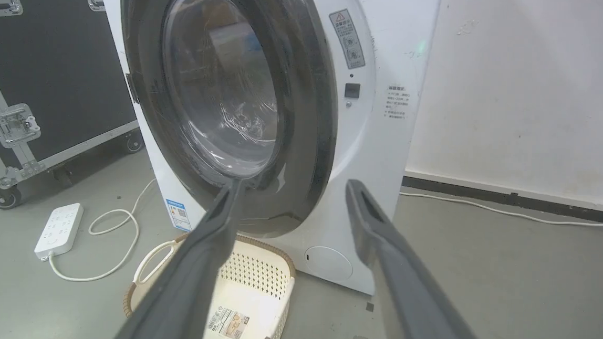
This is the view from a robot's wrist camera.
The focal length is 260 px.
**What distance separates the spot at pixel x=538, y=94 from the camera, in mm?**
The spot at pixel x=538, y=94 sits about 747 mm away.

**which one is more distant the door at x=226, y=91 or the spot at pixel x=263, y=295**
The spot at pixel x=263, y=295 is further away.

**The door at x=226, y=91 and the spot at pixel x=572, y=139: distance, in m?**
I get 0.991 m.

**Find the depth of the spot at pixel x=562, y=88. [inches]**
Estimated at 28.4 in.

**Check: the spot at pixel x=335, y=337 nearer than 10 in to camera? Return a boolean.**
false

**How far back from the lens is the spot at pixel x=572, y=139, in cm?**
Close to 76.4 cm.

